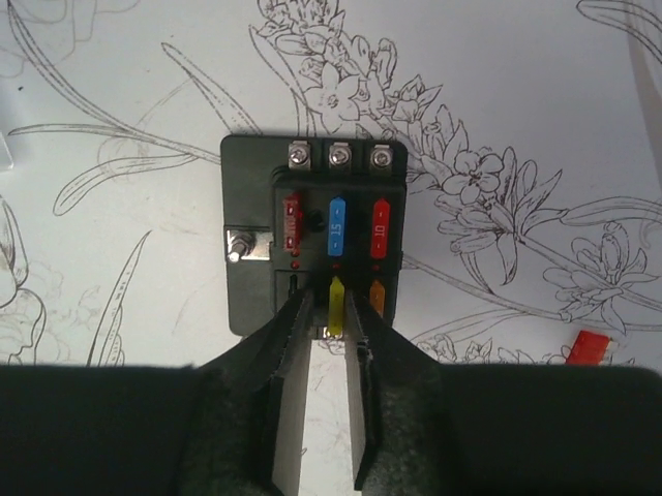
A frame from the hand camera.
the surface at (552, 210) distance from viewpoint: 16 cm
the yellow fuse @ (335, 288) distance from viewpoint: 14 cm
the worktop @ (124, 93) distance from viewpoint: 15 cm
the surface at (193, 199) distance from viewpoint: 16 cm
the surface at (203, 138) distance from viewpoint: 16 cm
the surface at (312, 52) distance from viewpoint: 15 cm
